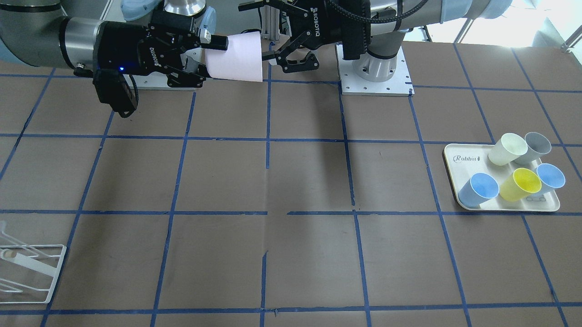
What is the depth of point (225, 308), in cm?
73.2
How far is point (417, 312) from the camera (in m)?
0.745
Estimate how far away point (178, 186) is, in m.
0.881
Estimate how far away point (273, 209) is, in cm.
85.9
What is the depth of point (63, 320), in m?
0.702
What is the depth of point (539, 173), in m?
0.882
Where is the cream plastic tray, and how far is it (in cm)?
(464, 161), 96.1 cm
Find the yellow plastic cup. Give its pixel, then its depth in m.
(524, 182), 0.882 m
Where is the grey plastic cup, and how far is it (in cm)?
(538, 146), 93.7 cm
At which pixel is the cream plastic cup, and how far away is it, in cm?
(510, 146), 93.9 cm
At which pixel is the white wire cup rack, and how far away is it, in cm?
(27, 273), 74.4 cm
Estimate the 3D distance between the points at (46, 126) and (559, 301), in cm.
148.1
